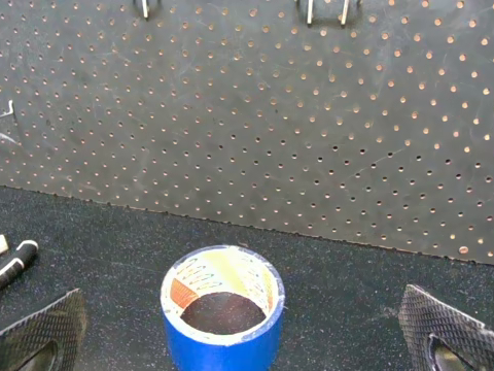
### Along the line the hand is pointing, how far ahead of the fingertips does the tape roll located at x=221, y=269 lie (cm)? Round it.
15 cm

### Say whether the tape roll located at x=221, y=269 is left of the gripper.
yes

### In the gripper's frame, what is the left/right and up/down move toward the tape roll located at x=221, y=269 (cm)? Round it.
left 2 cm; down 12 cm

